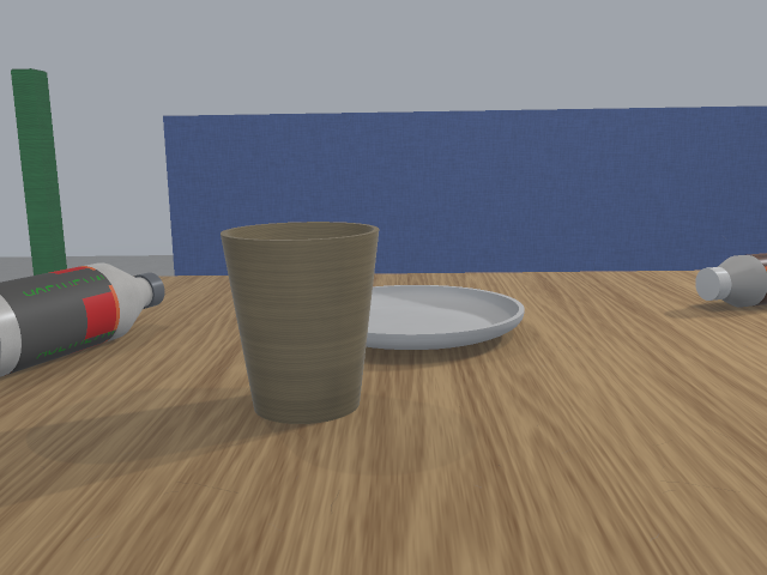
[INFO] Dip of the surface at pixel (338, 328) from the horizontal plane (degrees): 83
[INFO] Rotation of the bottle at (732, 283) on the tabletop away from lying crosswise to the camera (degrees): 19
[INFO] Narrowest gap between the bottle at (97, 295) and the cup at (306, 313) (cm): 16.1
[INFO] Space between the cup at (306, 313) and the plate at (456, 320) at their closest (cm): 5.7
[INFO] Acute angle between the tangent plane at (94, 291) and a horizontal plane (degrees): 58
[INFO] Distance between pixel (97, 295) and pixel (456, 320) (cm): 28.8
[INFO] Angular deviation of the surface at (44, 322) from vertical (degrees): 8
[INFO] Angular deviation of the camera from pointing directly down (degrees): 79
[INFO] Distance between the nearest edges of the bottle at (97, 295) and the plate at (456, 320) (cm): 12.6
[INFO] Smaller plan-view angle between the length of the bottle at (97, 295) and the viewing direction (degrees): 25
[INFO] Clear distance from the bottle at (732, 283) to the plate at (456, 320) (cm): 18.6
